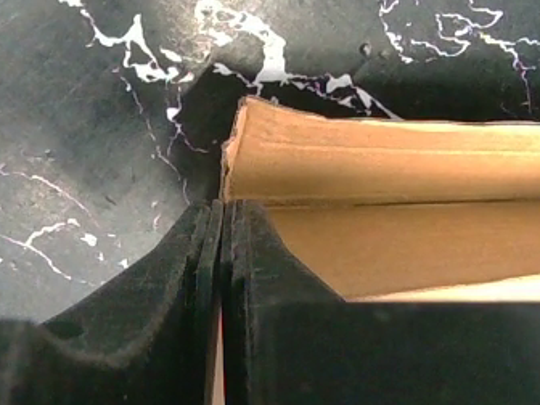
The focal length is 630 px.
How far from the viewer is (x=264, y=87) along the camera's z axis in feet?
0.58

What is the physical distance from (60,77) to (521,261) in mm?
133

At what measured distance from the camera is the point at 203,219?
0.448ft

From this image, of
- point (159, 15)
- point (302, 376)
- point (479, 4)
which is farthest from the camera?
point (479, 4)

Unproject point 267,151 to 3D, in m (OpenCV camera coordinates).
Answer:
(-0.001, -0.014, 0.168)

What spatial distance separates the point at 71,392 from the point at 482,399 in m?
0.02

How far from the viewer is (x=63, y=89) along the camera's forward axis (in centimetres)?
16.3

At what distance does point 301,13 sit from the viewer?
170 mm

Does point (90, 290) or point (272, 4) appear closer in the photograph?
point (272, 4)

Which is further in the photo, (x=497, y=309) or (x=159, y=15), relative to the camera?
(x=159, y=15)

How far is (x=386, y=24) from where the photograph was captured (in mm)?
178

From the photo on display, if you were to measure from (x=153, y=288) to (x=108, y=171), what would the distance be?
0.09 m

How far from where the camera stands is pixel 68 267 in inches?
7.31

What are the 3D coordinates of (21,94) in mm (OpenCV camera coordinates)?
(-65, -28, 161)

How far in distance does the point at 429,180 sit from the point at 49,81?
11.1cm

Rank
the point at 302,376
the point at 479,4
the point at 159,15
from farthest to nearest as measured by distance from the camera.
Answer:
1. the point at 479,4
2. the point at 159,15
3. the point at 302,376

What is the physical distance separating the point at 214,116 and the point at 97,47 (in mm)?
37

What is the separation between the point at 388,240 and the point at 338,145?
1.15 inches

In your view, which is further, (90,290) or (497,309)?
(90,290)

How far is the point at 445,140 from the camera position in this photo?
0.18 metres

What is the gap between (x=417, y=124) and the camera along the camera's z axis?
17.5 cm

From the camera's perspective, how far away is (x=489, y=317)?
0.121 feet

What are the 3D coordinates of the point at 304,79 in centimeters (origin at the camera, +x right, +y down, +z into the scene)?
(1.0, -3.5, 17.9)
